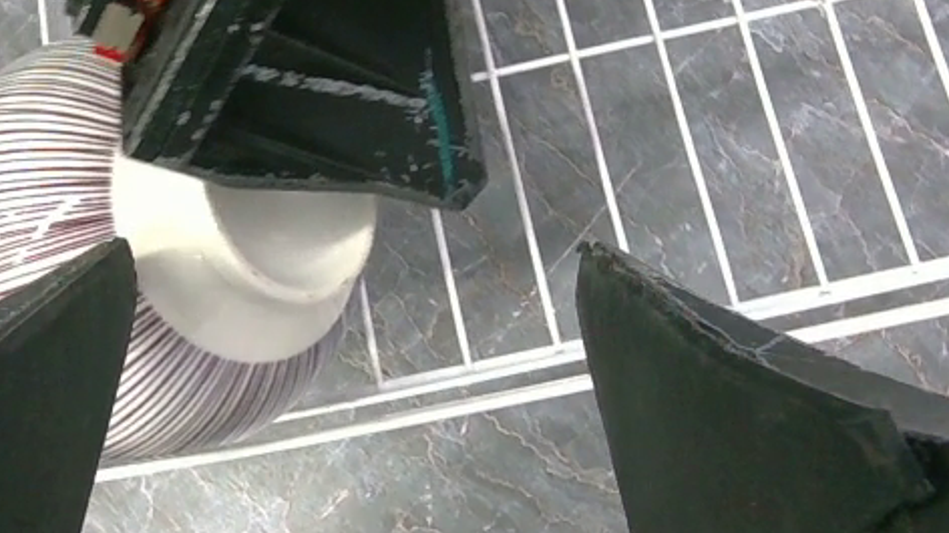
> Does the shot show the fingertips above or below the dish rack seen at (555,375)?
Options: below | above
above
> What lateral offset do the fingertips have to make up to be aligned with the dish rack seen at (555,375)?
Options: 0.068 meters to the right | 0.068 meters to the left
0.068 meters to the right
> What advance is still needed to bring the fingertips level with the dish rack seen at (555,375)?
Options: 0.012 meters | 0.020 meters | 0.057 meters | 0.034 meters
0.034 meters
